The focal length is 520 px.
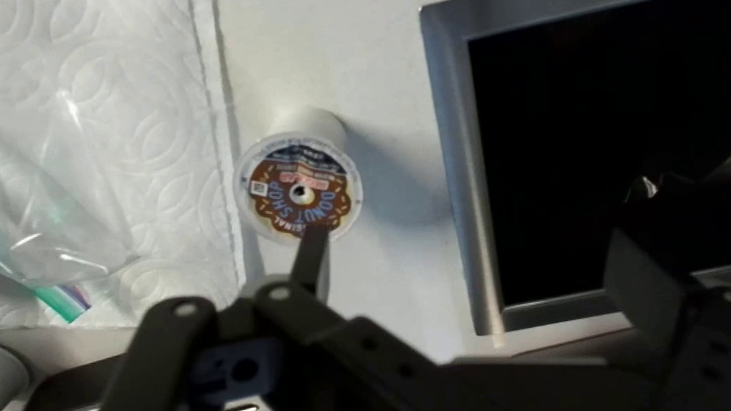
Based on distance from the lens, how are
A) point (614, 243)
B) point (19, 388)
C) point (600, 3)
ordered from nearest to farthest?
point (614, 243) < point (600, 3) < point (19, 388)

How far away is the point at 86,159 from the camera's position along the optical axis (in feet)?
0.77

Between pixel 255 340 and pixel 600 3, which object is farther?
pixel 600 3

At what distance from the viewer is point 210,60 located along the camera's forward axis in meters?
0.21

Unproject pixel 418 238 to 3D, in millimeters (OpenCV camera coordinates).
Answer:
(27, 17, 265)

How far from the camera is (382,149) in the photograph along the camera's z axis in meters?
0.24

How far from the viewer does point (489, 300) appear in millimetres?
286

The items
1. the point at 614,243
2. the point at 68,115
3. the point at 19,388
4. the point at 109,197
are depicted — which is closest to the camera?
the point at 614,243

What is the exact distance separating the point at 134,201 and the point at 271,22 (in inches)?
4.27

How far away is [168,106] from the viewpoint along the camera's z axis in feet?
0.73

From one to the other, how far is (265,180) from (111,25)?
0.292 feet

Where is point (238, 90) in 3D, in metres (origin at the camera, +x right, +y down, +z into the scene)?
(-0.055, -0.049, 0.221)

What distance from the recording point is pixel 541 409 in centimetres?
8.5

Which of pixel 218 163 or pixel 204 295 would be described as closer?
pixel 218 163

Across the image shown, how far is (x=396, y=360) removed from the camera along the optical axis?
8.8 cm

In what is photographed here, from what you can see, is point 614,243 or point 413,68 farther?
point 413,68

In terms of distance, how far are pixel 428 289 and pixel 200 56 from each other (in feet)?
0.54

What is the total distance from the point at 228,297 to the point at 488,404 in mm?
219

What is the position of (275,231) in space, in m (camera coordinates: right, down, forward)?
(-0.036, 0.010, 0.206)

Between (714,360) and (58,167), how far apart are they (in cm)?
25.2

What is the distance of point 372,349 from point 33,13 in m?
0.20

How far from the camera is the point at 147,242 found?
0.842 feet

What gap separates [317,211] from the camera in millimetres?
201
